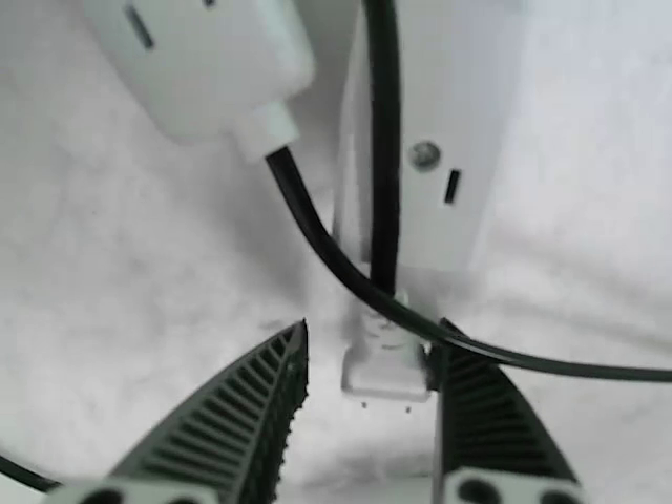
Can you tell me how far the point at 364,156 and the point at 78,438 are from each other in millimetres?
155

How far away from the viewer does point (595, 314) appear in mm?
127

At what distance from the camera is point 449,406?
0.316 feet

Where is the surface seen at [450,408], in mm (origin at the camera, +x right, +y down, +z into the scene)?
(23, 31, 96)

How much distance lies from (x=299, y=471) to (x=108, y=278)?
0.310 feet

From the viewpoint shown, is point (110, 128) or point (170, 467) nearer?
point (170, 467)

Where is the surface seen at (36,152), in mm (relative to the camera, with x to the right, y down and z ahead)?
(-75, -26, 119)

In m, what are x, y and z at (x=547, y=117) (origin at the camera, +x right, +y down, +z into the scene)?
(0.046, -0.030, 0.104)

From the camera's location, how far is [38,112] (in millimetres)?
114

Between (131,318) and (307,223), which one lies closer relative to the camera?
(307,223)

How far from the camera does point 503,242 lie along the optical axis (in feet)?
0.392

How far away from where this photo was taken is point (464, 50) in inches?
3.10

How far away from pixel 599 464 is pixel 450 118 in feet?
0.434

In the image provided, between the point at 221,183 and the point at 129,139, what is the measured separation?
0.078 ft

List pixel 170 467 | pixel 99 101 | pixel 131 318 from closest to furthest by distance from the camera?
pixel 170 467 < pixel 99 101 < pixel 131 318

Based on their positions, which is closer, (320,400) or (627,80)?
(627,80)

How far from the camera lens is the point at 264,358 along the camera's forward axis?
110 millimetres

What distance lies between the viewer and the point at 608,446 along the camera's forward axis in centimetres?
14.9

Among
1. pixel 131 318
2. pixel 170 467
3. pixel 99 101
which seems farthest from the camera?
pixel 131 318

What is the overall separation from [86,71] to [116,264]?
51mm

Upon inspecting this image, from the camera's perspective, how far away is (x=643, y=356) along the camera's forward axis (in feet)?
0.433

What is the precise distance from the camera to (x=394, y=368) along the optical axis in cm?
11.6
